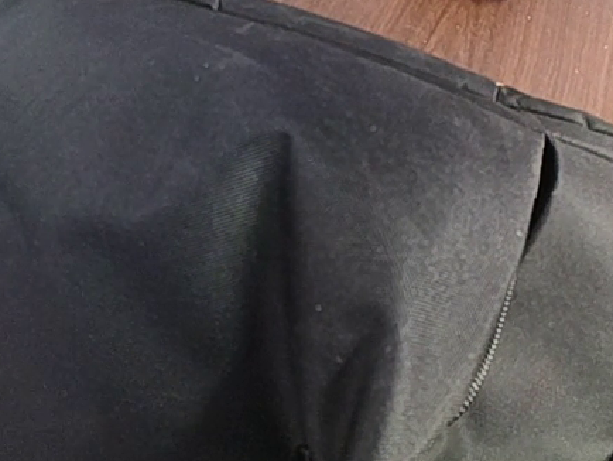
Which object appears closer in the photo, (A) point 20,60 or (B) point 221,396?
(B) point 221,396

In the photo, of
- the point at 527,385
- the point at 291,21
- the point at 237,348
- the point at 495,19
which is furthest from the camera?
the point at 495,19

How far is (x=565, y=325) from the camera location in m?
0.16

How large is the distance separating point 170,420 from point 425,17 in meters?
0.31

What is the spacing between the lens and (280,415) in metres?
0.14

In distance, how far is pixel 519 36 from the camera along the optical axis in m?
0.33

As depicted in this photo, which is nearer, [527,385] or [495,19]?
[527,385]

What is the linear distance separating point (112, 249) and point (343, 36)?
132 mm

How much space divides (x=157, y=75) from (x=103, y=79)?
2.2 centimetres

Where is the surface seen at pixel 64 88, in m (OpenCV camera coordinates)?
(-0.094, -0.054, 0.162)

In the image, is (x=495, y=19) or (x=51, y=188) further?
(x=495, y=19)

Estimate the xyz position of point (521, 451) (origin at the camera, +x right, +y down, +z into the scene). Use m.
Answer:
(0.088, 0.092, 0.168)

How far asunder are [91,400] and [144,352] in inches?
1.12

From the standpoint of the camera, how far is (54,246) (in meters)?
0.16

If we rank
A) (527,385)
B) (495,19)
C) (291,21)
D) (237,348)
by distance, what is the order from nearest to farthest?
(237,348)
(527,385)
(291,21)
(495,19)

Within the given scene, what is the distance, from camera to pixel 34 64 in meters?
0.17

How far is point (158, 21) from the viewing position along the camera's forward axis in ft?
0.57

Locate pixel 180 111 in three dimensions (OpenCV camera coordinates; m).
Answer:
(-0.044, -0.041, 0.158)

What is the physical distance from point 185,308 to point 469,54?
279 mm

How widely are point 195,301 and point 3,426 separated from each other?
0.10m

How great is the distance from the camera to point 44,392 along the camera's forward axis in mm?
149

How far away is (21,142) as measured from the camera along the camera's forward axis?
0.16 m

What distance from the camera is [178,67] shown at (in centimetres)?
16.3
